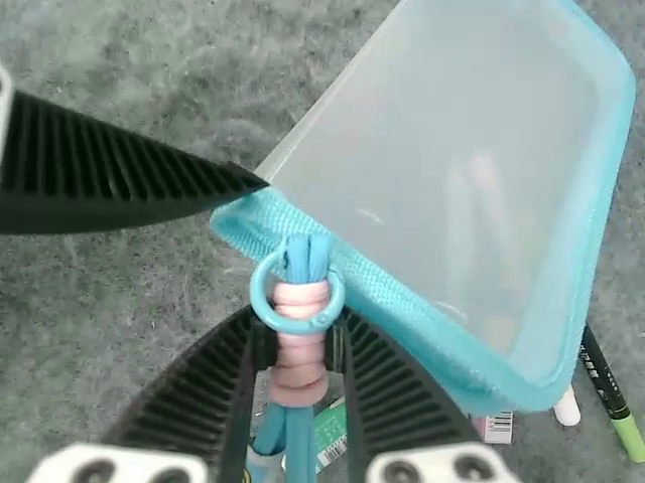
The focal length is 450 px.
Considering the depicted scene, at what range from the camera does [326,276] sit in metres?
0.122

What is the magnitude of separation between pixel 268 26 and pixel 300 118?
0.047 meters

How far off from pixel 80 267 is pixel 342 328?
0.454 ft

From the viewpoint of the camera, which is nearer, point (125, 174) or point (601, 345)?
point (125, 174)

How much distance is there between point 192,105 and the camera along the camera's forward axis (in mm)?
213

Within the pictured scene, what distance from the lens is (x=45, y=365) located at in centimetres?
19.2

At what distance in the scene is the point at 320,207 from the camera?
217mm

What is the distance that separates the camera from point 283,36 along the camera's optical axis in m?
0.223

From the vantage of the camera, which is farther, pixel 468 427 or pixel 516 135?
pixel 516 135

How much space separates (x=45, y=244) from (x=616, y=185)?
0.952 feet

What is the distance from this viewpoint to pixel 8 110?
3.13 inches

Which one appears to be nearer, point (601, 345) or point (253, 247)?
point (253, 247)

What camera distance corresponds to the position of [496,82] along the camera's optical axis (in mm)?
241

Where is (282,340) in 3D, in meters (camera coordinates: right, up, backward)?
(-0.013, -0.026, -0.117)

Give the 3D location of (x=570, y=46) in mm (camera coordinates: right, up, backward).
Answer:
(132, 108, -252)

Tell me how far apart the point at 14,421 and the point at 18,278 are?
0.060 meters

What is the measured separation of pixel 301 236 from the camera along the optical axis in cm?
11.8

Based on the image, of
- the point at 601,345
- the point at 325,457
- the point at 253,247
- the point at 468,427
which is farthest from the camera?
the point at 601,345

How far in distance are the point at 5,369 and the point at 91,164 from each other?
0.151 metres

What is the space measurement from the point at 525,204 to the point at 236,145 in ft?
0.493

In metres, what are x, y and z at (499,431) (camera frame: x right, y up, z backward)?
(0.077, -0.088, -0.211)

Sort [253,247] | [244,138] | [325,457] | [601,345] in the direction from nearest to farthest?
[253,247]
[325,457]
[244,138]
[601,345]

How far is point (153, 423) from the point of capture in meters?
0.082
